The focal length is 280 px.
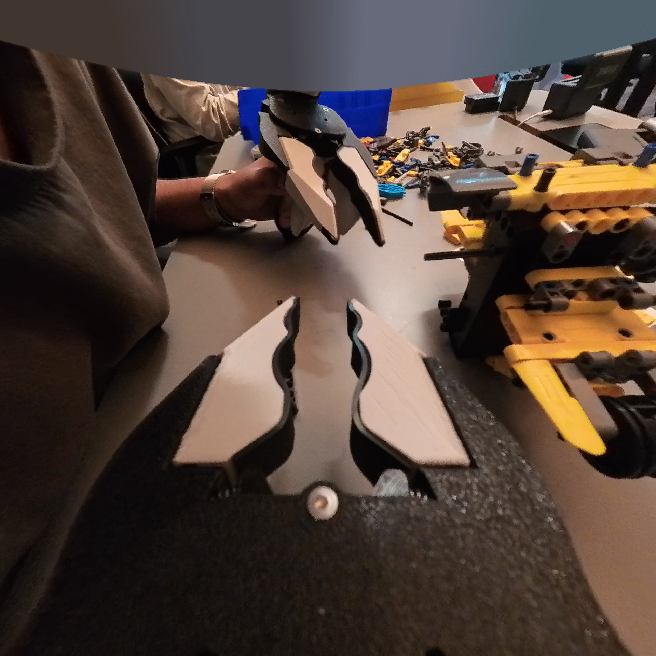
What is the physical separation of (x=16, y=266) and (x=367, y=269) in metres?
0.249

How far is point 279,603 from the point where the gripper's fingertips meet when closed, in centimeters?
12.5

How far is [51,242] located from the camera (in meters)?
0.151

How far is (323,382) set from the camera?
8.10 inches

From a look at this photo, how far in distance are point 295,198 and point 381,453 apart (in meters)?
0.195

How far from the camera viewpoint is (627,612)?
11.7 centimetres

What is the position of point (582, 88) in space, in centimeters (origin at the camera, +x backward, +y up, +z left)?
(-46.6, 40.6, -43.1)

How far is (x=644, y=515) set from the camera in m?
0.137

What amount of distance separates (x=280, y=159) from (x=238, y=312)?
13.5 cm

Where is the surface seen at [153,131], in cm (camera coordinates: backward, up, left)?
(-95.0, 67.9, 60.3)

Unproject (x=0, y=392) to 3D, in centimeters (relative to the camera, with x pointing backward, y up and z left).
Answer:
(-13.3, -3.1, 15.8)

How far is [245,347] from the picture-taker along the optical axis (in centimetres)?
9.8

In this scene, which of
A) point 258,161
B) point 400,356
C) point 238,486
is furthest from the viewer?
point 258,161

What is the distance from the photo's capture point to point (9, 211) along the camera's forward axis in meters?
0.134

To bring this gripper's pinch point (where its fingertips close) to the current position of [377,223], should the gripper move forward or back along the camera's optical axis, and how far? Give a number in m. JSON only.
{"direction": "forward", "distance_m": 0.063}

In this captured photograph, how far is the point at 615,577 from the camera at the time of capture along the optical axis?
125mm

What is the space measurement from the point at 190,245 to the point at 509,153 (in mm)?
502

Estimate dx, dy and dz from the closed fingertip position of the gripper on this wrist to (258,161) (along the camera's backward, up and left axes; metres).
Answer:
(-0.130, 0.157, 0.071)

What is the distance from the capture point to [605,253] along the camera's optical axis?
12.7cm

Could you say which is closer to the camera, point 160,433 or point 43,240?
point 160,433

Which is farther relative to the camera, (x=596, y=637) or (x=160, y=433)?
(x=160, y=433)

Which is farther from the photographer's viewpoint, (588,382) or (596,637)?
(588,382)

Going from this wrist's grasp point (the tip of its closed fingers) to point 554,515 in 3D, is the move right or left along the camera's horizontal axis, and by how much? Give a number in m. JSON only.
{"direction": "right", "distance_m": 0.045}

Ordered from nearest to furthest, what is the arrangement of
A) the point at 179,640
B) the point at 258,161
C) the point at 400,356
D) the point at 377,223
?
the point at 179,640 → the point at 400,356 → the point at 377,223 → the point at 258,161

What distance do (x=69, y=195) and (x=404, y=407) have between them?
8.65 inches

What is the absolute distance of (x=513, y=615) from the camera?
0.040 metres

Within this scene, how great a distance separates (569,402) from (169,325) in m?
0.293
